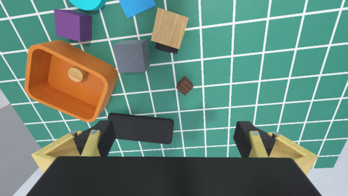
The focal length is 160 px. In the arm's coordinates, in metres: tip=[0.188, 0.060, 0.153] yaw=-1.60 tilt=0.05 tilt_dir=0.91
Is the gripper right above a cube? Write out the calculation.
Cube: at (184, 85)
Where the gripper would land: (178, 65)
Error right in the image ≈ 0.012 m
Error up in the image ≈ -0.033 m
Image right, in the arm's axes = (cos(yaw), sin(yaw)) = (cos(-1.60), sin(-1.60)) = (-0.029, -1.000)
Image up, in the arm's axes = (-sin(yaw), cos(yaw)) = (1.000, -0.029)
Move = error right · image right + error up · image up = 0.012 · (-0.029, -1.000) + (-0.033) · (1.000, -0.029) = (-0.033, -0.011) m
New position = tip + move = (0.188, 0.060) + (-0.033, -0.011) = (0.155, 0.049) m
Length of the move = √((-0.033)² + (-0.011)²) = 0.035 m
Lined up (within 0.02 m)? 0.035 ≥ 0.02, so no
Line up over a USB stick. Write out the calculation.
USB stick: at (165, 48)
Where the gripper would land: (178, 65)
Error right in the image ≈ -0.023 m
Error up in the image ≈ 0.033 m
Image right, in the arm's axes = (cos(yaw), sin(yaw)) = (cos(-1.60), sin(-1.60)) = (-0.029, -1.000)
Image up, in the arm's axes = (-sin(yaw), cos(yaw)) = (1.000, -0.029)
Move = error right · image right + error up · image up = -0.023 · (-0.029, -1.000) + 0.033 · (1.000, -0.029) = (0.034, 0.022) m
New position = tip + move = (0.188, 0.060) + (0.034, 0.022) = (0.222, 0.082) m
Length of the move = √(0.034² + 0.022²) = 0.040 m
Lined up before the move (within 0.02 m)? 0.040 ≥ 0.02, so no
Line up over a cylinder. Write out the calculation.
Cylinder: at (77, 74)
Where the gripper would land: (178, 65)
Error right in the image ≈ -0.191 m
Error up in the image ≈ -0.013 m
Image right, in the arm's axes = (cos(yaw), sin(yaw)) = (cos(-1.60), sin(-1.60)) = (-0.029, -1.000)
Image up, in the arm's axes = (-sin(yaw), cos(yaw)) = (1.000, -0.029)
Move = error right · image right + error up · image up = -0.191 · (-0.029, -1.000) + (-0.013) · (1.000, -0.029) = (-0.007, 0.191) m
New position = tip + move = (0.188, 0.060) + (-0.007, 0.191) = (0.181, 0.251) m
Length of the move = √((-0.007)² + 0.191²) = 0.191 m
Lined up before the move (within 0.02 m)? 0.191 ≥ 0.02, so no
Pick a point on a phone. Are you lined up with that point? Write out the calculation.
Phone: at (142, 128)
Where the gripper would land: (178, 65)
Error right in the image ≈ -0.083 m
Error up in the image ≈ -0.149 m
Image right, in the arm's axes = (cos(yaw), sin(yaw)) = (cos(-1.60), sin(-1.60)) = (-0.029, -1.000)
Image up, in the arm's axes = (-sin(yaw), cos(yaw)) = (1.000, -0.029)
Move = error right · image right + error up · image up = -0.083 · (-0.029, -1.000) + (-0.149) · (1.000, -0.029) = (-0.147, 0.087) m
New position = tip + move = (0.188, 0.060) + (-0.147, 0.087) = (0.041, 0.147) m
Length of the move = √((-0.147)² + 0.087²) = 0.171 m
Lined up (within 0.02 m)? 0.171 ≥ 0.02, so no
